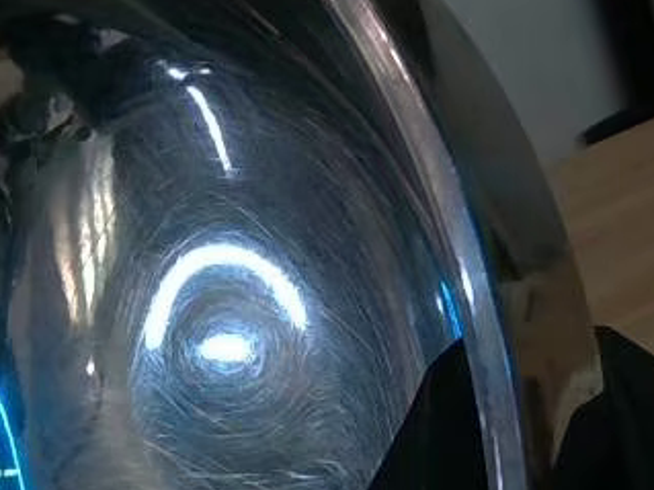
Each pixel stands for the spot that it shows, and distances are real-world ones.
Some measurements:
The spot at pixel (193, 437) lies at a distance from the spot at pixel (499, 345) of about 9.1 cm.
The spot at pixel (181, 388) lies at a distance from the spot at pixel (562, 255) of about 8.6 cm.
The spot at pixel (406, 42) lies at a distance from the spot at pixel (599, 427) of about 3.8 cm.
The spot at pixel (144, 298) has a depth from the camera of 15.1 cm.
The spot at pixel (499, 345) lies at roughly 6.5 cm from the camera.
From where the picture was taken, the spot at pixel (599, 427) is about 7.2 cm away.
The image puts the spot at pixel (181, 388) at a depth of 14.6 cm.
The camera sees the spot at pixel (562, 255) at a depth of 7.9 cm.
